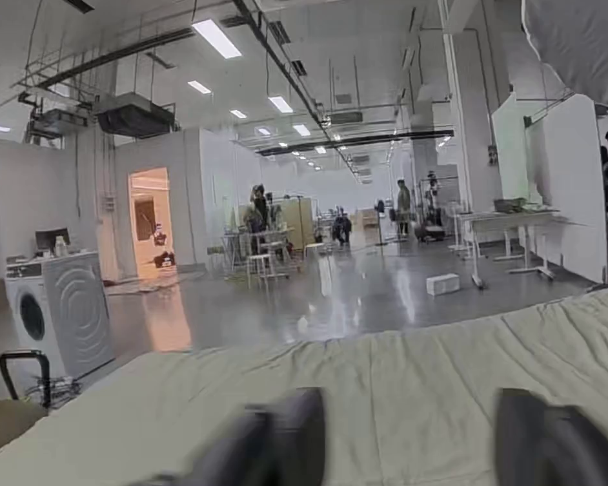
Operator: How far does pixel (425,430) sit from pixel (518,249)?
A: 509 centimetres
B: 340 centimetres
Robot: A
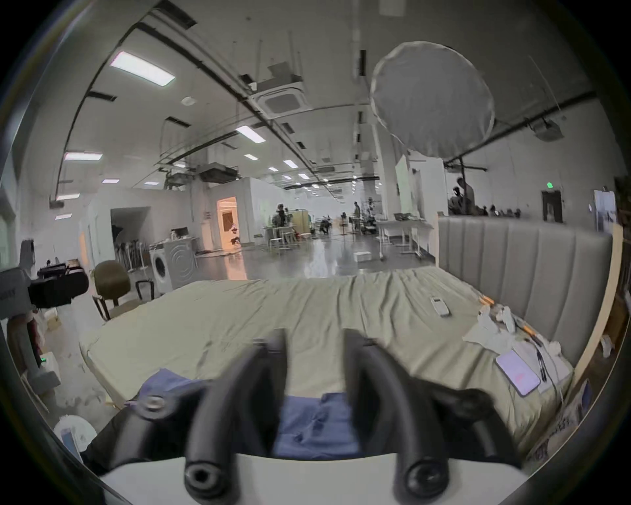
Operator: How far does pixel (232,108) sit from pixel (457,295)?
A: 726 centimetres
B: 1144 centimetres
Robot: A
